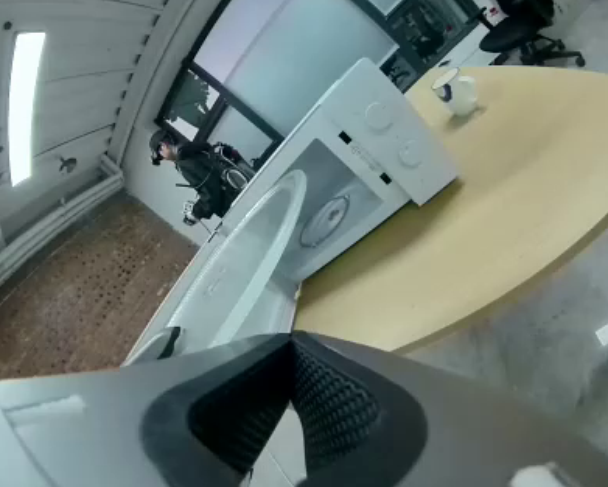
Need the closer of point column 122, row 308 and point column 426, row 304 to the camera.
Point column 426, row 304

At what distance from the camera does point column 433, row 171 appear?
13.3 inches

how far between point column 274, row 288 and point column 122, row 308
107.8 inches

Estimate, in the real 3D scene, the distance from point column 310, row 318 to point column 433, row 171.
13.7 inches

What's the camera's distance to point column 310, row 318?
18.2 inches

Which sits in front relative to the camera, point column 94, row 296 or point column 285, row 277?
Point column 285, row 277

